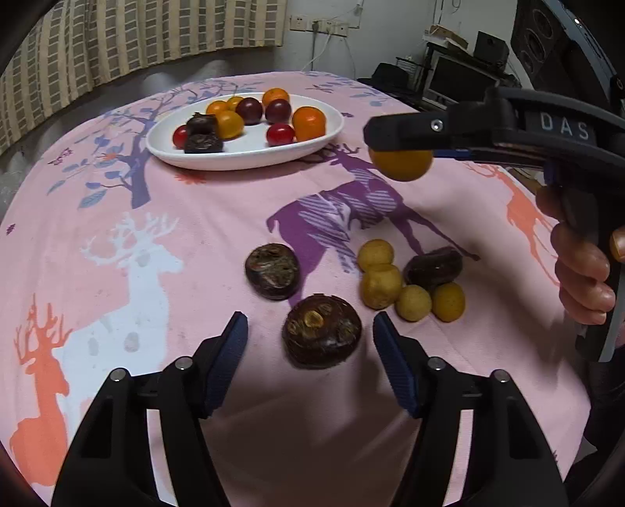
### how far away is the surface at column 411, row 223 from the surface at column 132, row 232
Straight line: 24.6 centimetres.

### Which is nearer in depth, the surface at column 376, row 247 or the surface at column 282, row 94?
The surface at column 376, row 247.

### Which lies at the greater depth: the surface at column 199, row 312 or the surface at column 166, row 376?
I think the surface at column 199, row 312.

